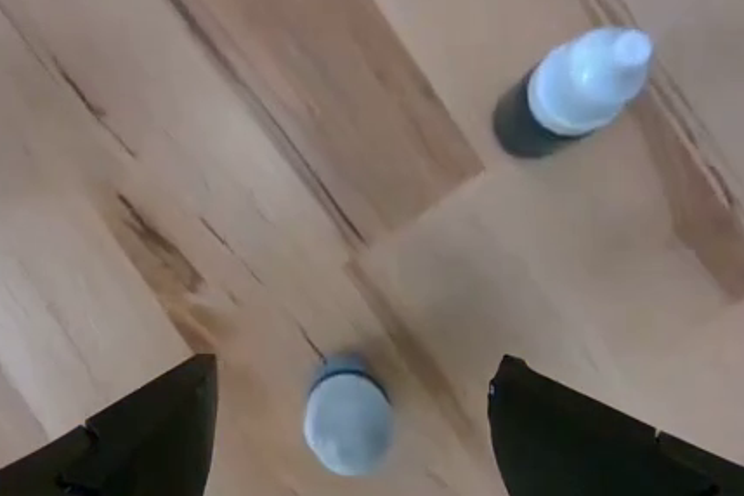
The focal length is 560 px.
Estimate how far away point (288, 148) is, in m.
0.142
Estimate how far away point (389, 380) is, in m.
0.143
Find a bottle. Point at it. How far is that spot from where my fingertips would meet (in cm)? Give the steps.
Where the fingertips would meet: at (363, 387), depth ~ 11.0 cm
Bottle: at (574, 92), depth ~ 10.2 cm
Ahead = object depth - fingertip depth = 10.2 - 11.0 = -0.8 cm
Right of the fingertips ~ 3.8 cm
Down from the fingertips ~ -5.5 cm
Total distance = sqrt(ahead**2 + right**2 + down**2) = sqrt((-0.8)**2 + 3.8**2 + (-5.5)**2) = 6.7 cm
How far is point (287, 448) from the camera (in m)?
0.145
